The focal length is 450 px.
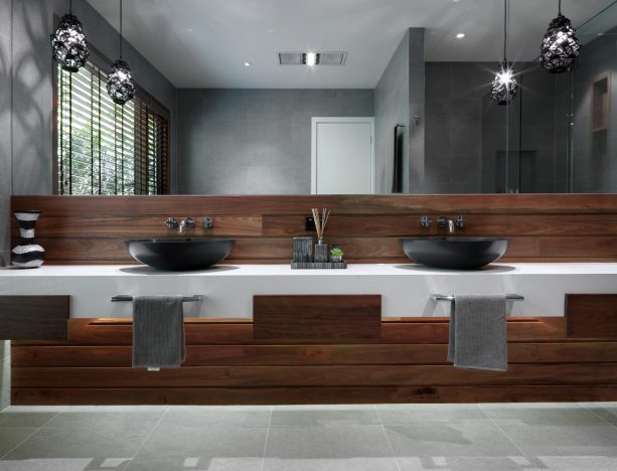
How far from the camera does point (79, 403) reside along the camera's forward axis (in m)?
2.78

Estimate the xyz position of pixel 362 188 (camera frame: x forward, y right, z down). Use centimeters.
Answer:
(261, 31, -27)

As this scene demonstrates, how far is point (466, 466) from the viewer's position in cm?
214

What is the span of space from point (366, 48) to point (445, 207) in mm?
1003

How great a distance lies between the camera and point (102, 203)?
2637mm

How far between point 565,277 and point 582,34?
57.9 inches

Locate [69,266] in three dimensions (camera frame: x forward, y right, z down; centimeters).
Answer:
(259, -136, 18)

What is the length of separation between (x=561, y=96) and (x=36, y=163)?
3026 millimetres

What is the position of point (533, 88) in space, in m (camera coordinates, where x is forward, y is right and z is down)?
(2.62, 1.31, -0.86)

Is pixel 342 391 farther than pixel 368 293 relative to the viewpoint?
Yes

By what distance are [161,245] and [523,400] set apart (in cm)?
235

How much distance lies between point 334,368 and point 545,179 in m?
1.68

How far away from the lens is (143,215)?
265cm

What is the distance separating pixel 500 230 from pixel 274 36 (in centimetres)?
172

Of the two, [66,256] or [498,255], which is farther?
[66,256]

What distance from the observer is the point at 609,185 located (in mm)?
2672

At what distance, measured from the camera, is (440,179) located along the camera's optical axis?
2613 millimetres

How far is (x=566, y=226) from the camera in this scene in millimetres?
2688

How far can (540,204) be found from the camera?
2668 millimetres

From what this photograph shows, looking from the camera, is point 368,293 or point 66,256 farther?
point 66,256

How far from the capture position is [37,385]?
2.76 meters
